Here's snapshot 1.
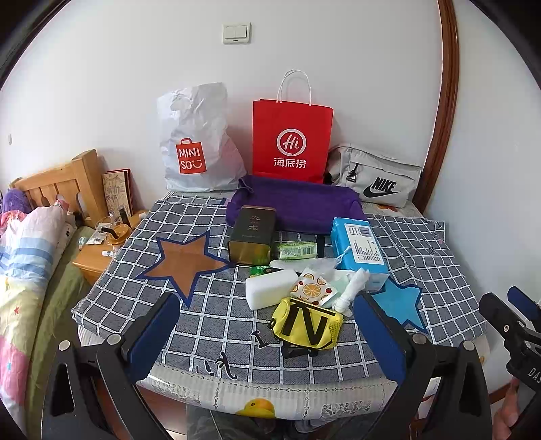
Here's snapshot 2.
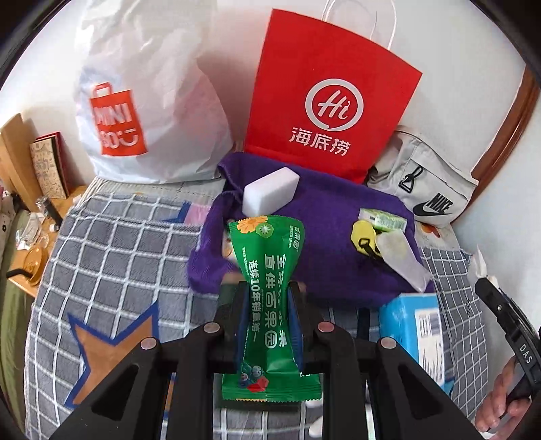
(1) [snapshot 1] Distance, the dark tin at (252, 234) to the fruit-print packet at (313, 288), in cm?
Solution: Measured in 3D, the distance from the dark tin at (252, 234) to the fruit-print packet at (313, 288) is 14.7 cm.
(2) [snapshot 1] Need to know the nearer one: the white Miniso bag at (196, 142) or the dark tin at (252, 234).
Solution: Looking at the white Miniso bag at (196, 142) and the dark tin at (252, 234), what sits nearer the lens is the dark tin.
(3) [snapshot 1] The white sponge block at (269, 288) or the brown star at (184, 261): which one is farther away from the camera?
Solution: Of the white sponge block at (269, 288) and the brown star at (184, 261), the one with the larger depth is the brown star.
